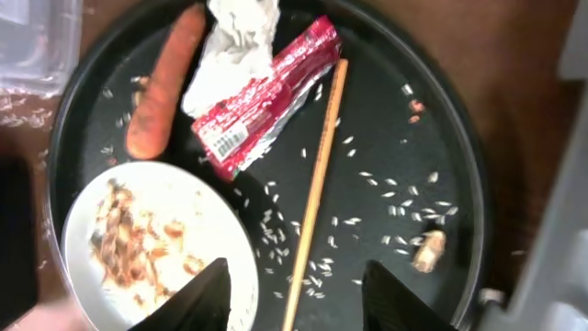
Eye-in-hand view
How far back from the lens is pixel (208, 142) (m)? Answer: Pixel (208, 142) sits about 0.237 meters away.
In the actual world, pixel (288, 103) is how far from pixel (353, 29) (m)? Answer: 0.066 meters
Estimate depth: pixel (353, 29). Measure in m. Answer: 0.201 meters or so.
Less than 0.09 meters from the camera: is that where pixel (288, 103) is? Write 1 for yes and 0 for no. Answer: 0
Guess how far pixel (331, 283) is from the lens. Measure in m. Answer: Close to 0.236 meters.
Can you measure pixel (208, 142) to pixel (331, 283) (m)? Answer: Around 0.149 meters.
